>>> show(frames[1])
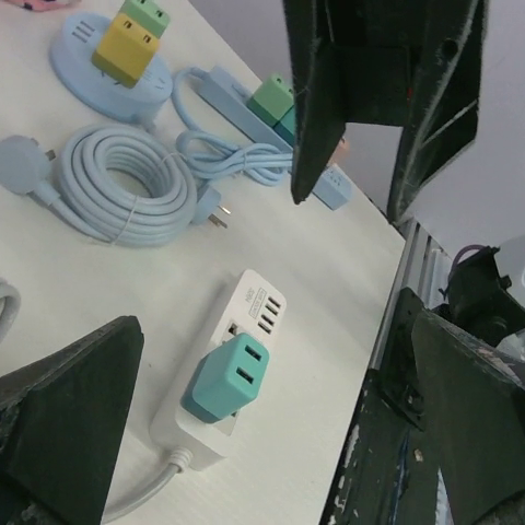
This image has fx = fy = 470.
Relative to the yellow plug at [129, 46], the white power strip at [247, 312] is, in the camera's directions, 10.1 cm right, 22.0 cm down and 2.1 cm back.
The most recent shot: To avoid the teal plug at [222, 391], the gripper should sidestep right.
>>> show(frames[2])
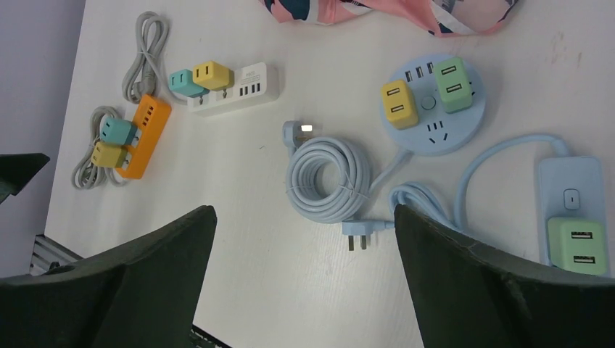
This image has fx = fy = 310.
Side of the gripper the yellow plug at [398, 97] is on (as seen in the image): right
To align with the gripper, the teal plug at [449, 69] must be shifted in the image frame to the left.
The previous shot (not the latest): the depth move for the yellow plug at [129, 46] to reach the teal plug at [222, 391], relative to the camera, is closer
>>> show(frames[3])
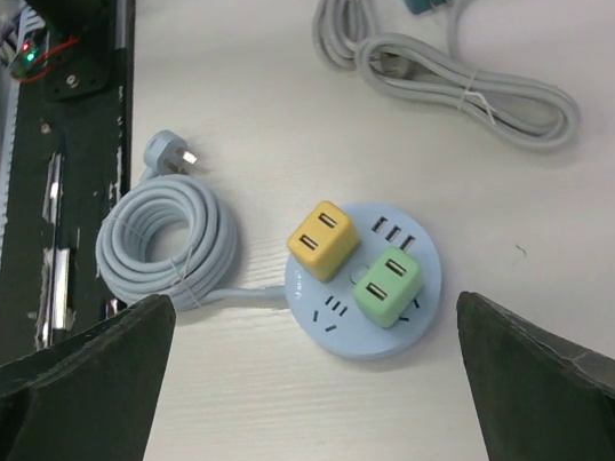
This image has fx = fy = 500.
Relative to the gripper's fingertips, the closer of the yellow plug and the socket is the yellow plug.
